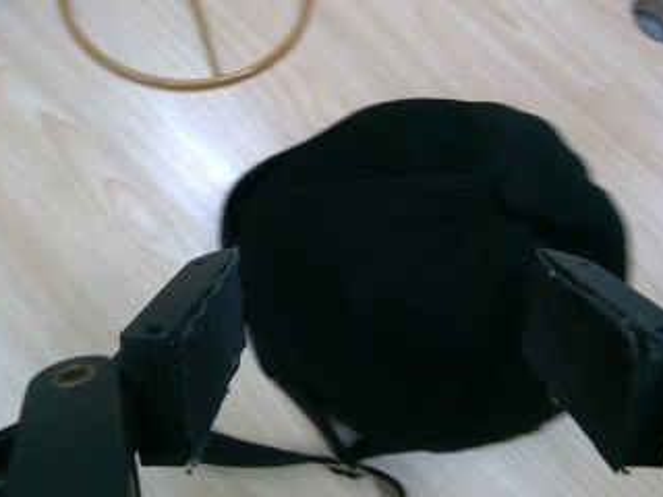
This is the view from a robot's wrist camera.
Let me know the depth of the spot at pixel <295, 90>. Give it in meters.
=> Approx. 0.281 m
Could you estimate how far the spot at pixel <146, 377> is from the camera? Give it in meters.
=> Approx. 0.067 m
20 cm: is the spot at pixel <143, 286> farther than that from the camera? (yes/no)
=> Yes
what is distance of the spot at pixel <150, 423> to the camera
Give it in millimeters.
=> Approx. 68 mm
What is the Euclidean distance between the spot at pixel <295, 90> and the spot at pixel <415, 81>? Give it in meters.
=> Approx. 0.079 m
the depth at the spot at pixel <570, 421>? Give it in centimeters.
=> Approx. 23.4 cm
